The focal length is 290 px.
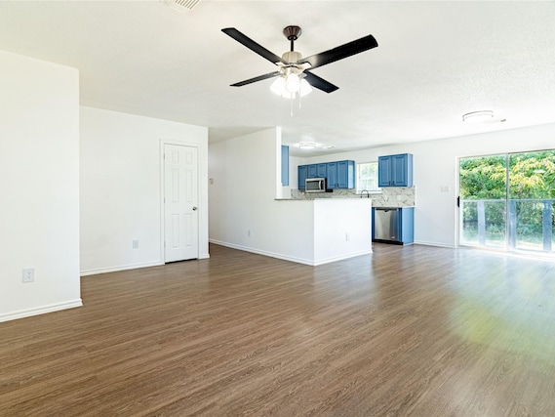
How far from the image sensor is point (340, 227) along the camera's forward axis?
535cm

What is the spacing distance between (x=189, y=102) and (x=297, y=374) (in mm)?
3586

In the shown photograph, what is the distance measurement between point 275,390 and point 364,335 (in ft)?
3.25

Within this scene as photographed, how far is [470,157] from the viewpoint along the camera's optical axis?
6.21 metres

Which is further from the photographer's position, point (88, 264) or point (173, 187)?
point (173, 187)

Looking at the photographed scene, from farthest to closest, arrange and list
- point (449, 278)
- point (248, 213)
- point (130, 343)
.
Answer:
point (248, 213) > point (449, 278) > point (130, 343)

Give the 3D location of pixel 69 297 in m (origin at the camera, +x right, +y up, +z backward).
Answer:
(-2.16, -0.92, -3.04)

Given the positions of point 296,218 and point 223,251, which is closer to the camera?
point 296,218

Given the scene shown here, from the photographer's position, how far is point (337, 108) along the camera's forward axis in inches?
170

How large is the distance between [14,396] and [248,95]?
3.48 meters

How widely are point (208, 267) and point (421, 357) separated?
3.51 meters

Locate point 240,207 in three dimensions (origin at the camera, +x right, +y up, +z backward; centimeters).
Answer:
(-80, 2, -630)

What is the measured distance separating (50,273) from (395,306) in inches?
140

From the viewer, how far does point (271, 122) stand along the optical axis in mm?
5138

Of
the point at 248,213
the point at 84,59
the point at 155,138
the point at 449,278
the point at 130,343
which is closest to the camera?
the point at 130,343

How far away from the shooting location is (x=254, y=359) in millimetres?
2032

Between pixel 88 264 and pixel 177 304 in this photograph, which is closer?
pixel 177 304

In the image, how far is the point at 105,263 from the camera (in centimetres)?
442

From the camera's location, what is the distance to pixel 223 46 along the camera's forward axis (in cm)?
252

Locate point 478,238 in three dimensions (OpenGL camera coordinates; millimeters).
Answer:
(4351, -653, -6213)

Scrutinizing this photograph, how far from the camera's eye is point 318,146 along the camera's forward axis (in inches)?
297

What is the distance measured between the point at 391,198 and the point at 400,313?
17.5ft

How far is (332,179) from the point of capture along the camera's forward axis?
8457mm
